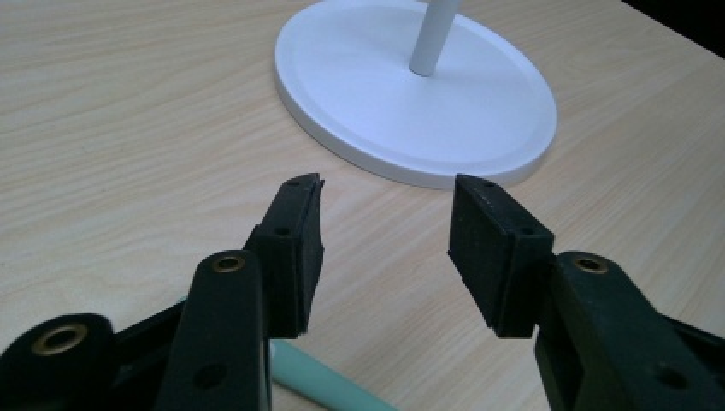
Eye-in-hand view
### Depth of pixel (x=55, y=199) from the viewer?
About 0.171m.

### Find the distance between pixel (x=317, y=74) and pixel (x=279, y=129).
About 0.050m.

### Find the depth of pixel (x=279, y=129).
About 0.225m.

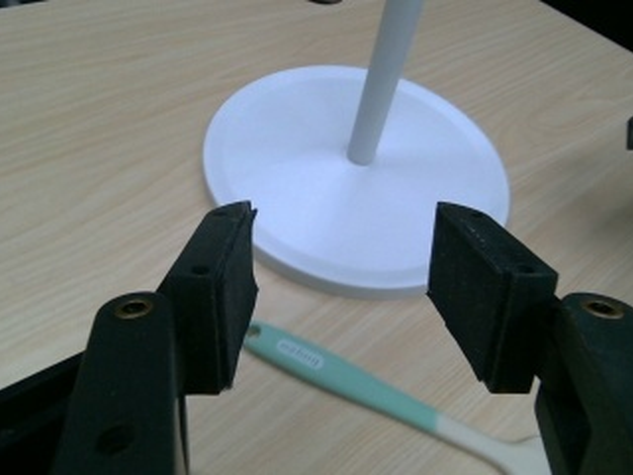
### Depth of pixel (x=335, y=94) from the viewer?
About 0.334m.

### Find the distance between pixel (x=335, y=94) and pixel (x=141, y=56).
About 0.162m.

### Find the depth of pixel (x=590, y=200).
About 0.316m.

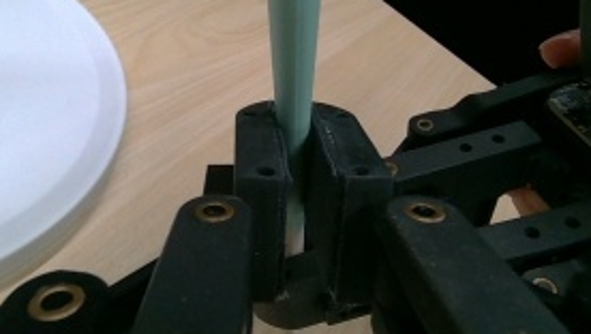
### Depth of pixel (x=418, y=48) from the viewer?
About 0.421m.

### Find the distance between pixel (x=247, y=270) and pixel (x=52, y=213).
About 0.139m.

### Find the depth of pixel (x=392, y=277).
About 0.080m.

